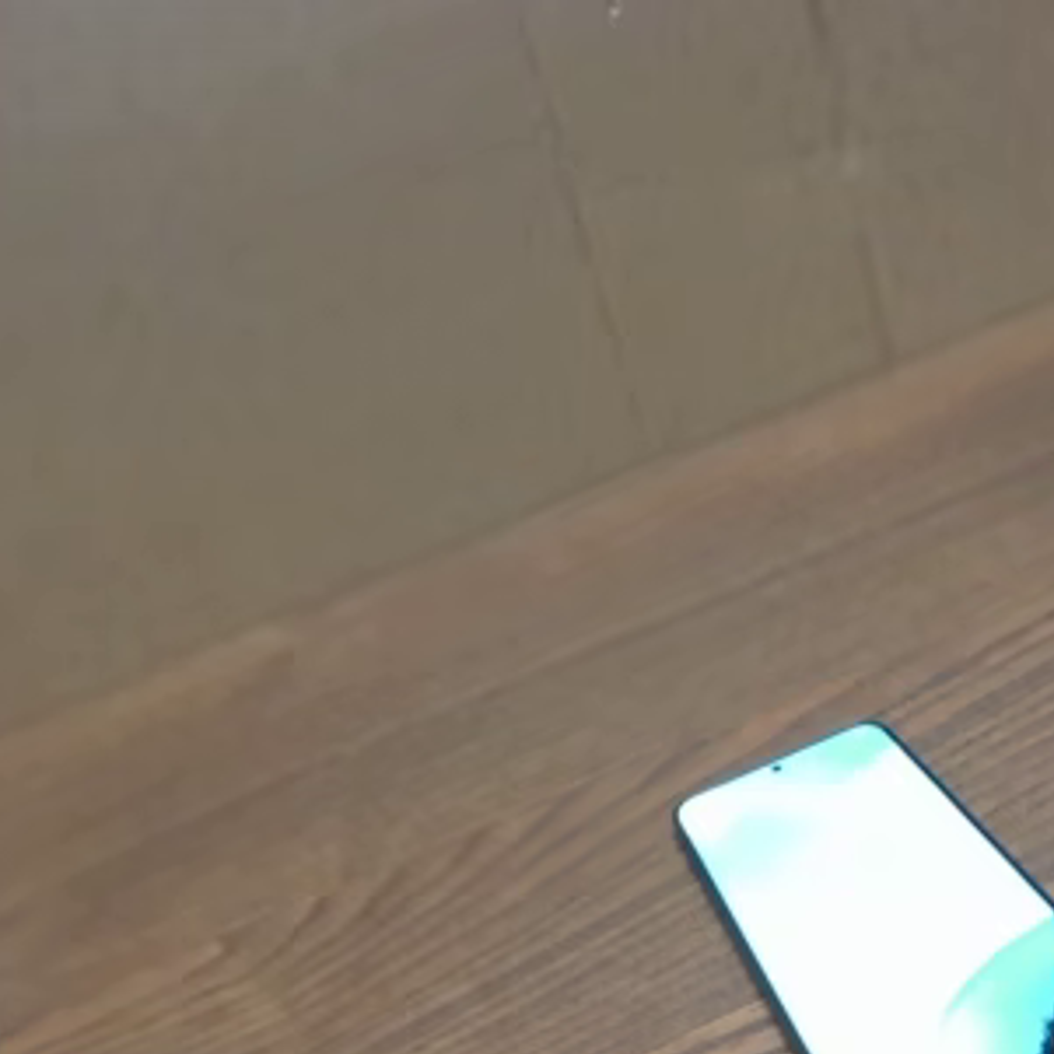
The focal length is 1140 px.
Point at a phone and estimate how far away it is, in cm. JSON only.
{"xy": [912, 943], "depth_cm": 29.5}
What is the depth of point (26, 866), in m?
0.499
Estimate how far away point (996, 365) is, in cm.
59.3
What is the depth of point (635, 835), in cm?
38.0
